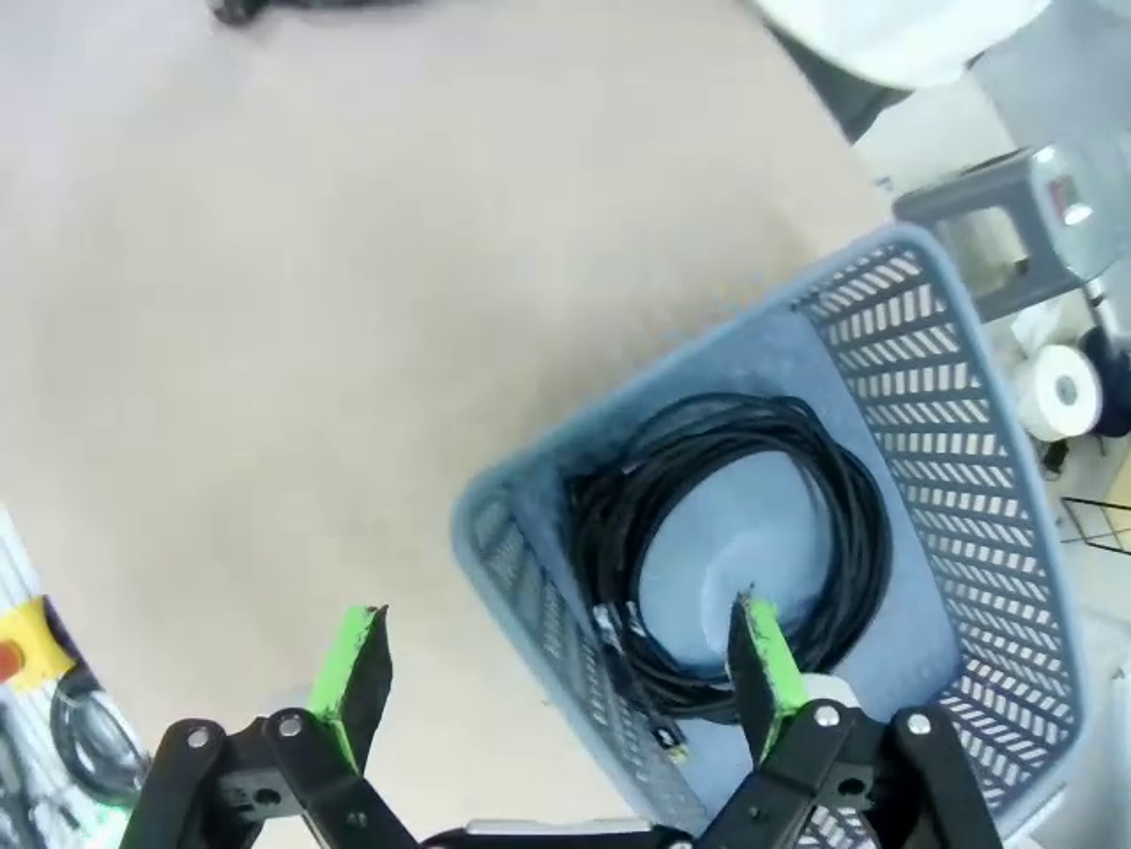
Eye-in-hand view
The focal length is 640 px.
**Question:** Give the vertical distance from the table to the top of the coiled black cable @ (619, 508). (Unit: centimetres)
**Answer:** 2.3 centimetres

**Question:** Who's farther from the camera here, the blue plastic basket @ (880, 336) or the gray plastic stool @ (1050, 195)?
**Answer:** the gray plastic stool

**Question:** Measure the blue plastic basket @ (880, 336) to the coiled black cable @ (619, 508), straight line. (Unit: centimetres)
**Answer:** 15.8 centimetres

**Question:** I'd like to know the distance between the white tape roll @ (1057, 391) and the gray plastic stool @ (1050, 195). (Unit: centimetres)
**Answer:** 56.1 centimetres

